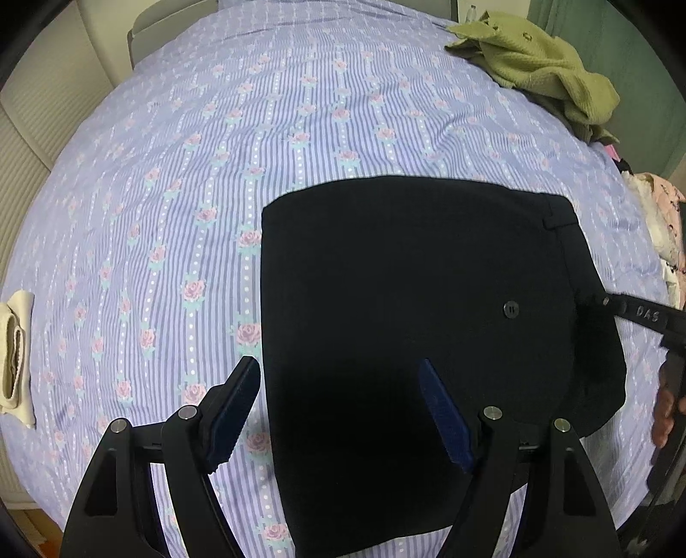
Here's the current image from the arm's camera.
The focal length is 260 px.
measured distance the spot at pixel (331, 155) to the bedspread at (215, 150) (inches) = 6
the spot at pixel (331, 155) vs the spot at pixel (436, 398) nearer camera = spot at pixel (436, 398)
camera-to-bedspread at (215, 150) distance (inches) = 11
